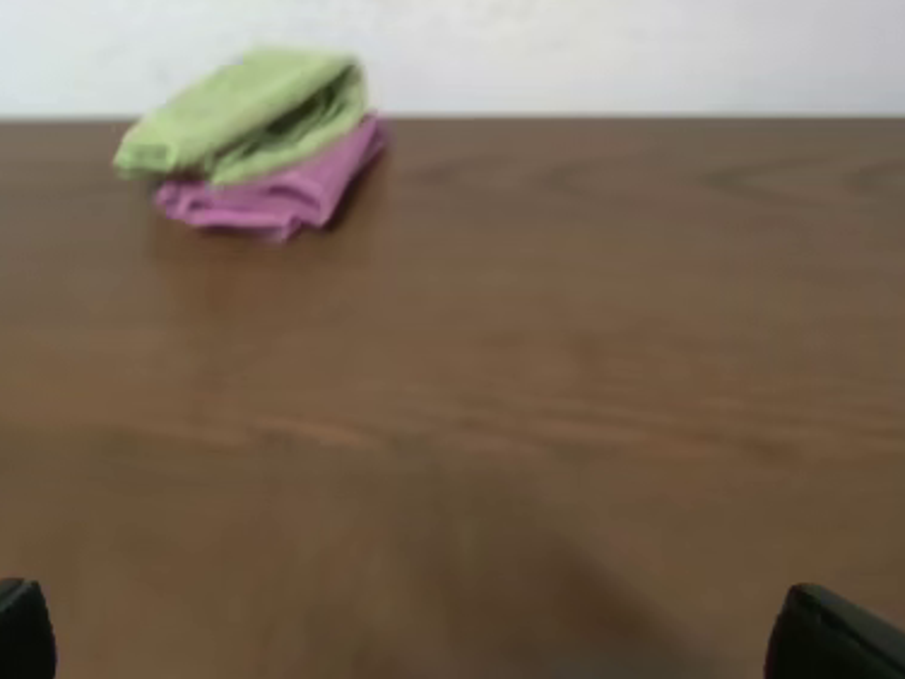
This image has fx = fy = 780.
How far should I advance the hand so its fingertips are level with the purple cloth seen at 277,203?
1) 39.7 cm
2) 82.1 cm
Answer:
1
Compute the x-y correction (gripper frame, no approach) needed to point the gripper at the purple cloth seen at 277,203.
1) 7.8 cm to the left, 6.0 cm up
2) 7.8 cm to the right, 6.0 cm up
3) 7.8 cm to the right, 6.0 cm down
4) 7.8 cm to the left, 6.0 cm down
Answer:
4
